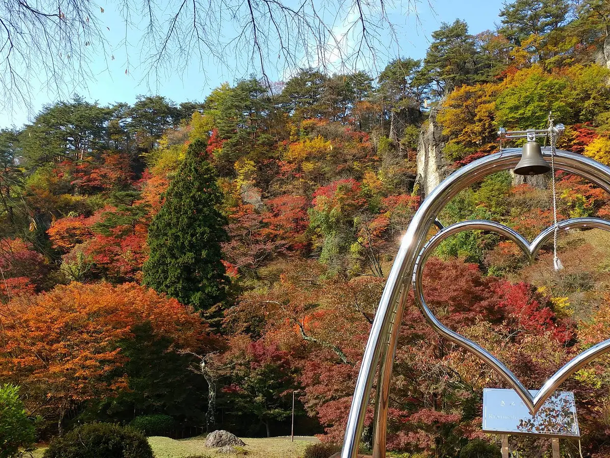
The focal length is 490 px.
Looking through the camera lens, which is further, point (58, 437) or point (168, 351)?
point (168, 351)

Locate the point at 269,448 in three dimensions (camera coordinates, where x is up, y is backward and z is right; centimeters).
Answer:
(-414, -930, -67)

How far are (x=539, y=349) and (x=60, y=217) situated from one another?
19841 millimetres

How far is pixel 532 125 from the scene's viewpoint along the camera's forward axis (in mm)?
15716

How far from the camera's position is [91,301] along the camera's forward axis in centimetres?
1052

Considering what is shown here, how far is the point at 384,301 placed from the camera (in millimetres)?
1909

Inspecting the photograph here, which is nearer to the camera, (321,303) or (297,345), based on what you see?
(297,345)

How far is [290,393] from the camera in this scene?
1153 cm

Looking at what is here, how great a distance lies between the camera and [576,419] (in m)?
3.26

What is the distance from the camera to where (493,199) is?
50.9 ft

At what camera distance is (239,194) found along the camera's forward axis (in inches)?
799

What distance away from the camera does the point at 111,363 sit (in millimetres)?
10969

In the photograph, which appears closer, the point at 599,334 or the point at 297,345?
the point at 599,334

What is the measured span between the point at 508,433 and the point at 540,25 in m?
19.5

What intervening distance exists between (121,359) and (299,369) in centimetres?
385

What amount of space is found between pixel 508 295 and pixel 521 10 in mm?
14965

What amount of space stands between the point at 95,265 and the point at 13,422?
1194 centimetres

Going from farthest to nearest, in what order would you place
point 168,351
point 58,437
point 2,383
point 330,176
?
point 330,176, point 168,351, point 2,383, point 58,437

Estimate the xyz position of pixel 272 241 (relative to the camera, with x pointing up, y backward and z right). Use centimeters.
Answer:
(-50, -1908, -123)

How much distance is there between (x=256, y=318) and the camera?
42.9ft

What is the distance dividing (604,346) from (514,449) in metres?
4.49

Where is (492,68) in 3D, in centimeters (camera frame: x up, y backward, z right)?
(616, -1839, 724)

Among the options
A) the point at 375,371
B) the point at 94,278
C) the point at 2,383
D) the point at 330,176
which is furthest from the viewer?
the point at 330,176
